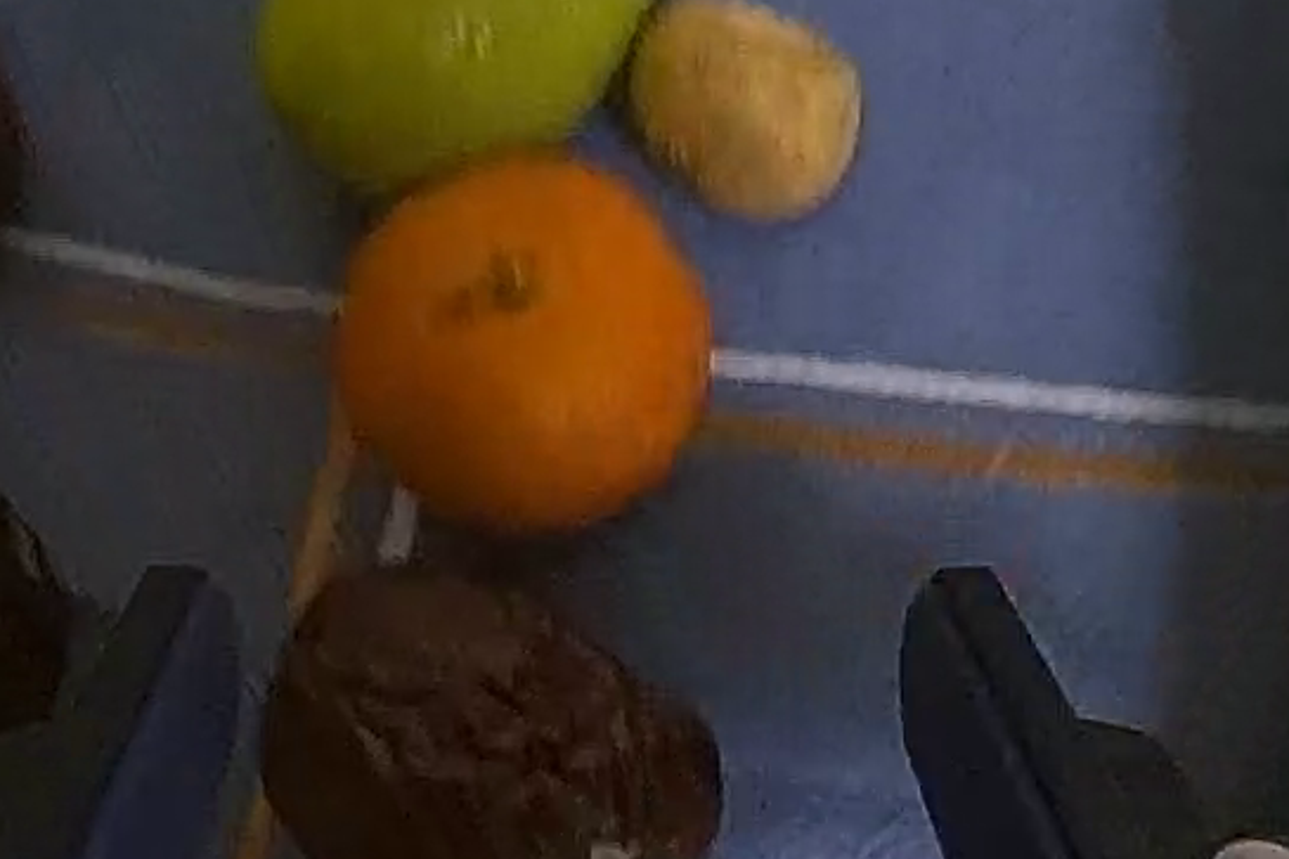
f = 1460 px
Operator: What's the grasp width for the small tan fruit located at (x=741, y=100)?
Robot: About 2.7 cm.
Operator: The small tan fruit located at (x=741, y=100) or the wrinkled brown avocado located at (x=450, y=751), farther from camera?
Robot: The small tan fruit.
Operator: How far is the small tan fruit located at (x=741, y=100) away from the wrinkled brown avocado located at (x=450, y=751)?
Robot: About 7.4 cm.
